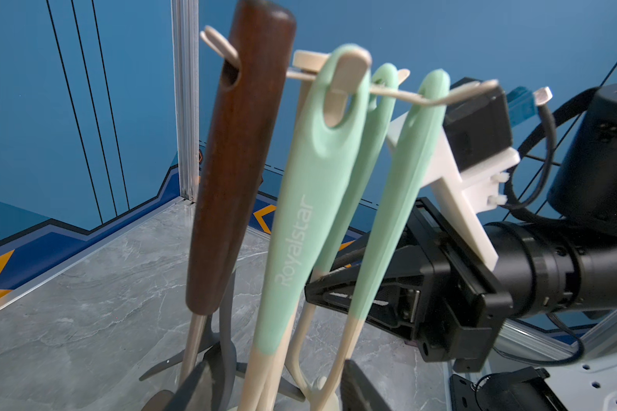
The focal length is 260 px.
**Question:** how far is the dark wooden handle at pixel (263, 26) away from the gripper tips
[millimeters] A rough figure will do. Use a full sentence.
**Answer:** The straight-line distance between the gripper tips and the dark wooden handle at pixel (263, 26) is 103 millimetres.

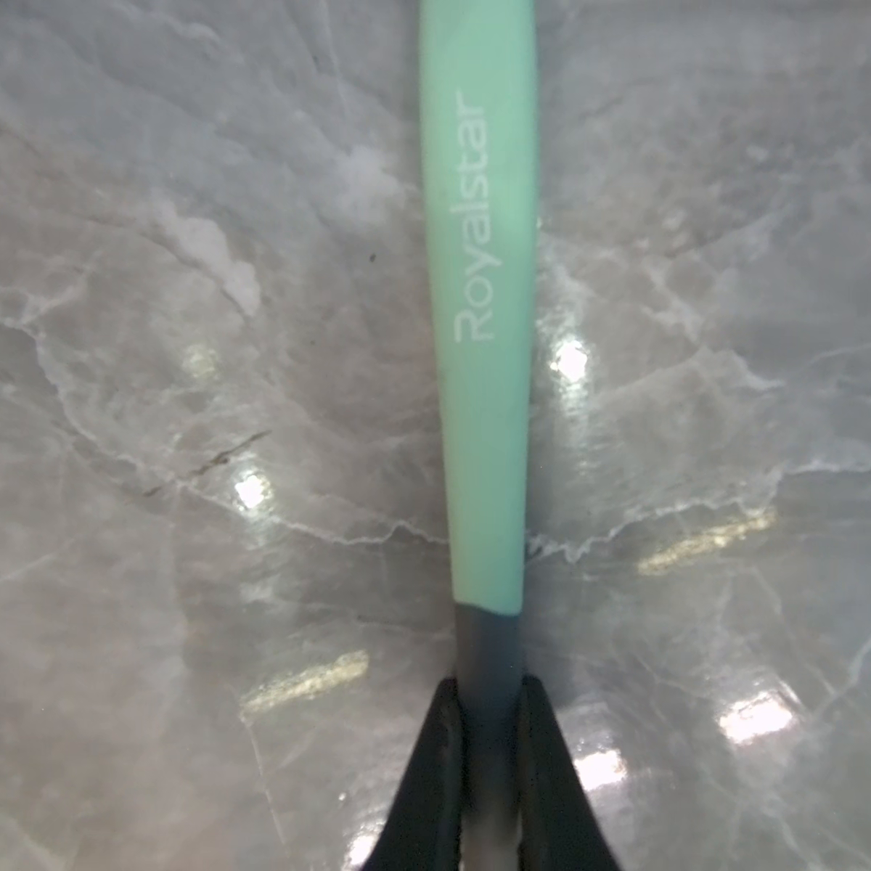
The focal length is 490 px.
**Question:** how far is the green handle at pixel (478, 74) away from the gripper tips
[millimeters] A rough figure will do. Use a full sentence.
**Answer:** The straight-line distance between the gripper tips and the green handle at pixel (478, 74) is 100 millimetres.

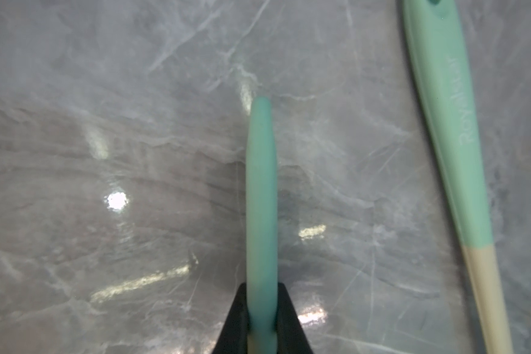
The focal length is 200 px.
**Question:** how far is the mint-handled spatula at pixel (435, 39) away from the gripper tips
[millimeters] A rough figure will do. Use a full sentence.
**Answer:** The straight-line distance between the gripper tips and the mint-handled spatula at pixel (435, 39) is 127 millimetres.

